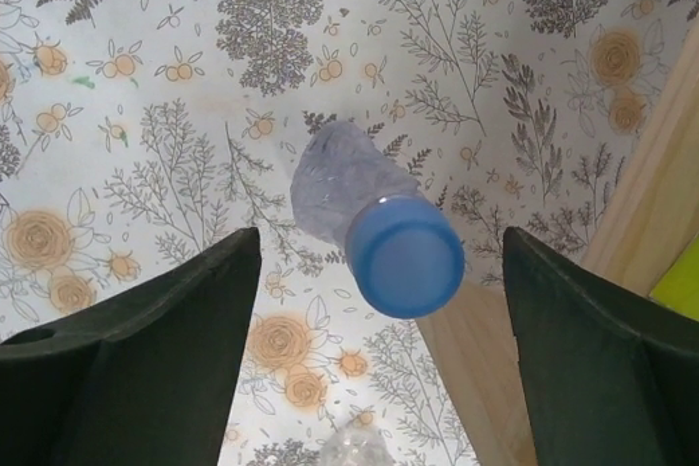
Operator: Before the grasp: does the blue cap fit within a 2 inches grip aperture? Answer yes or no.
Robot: yes
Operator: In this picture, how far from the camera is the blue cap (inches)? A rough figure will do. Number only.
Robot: 6
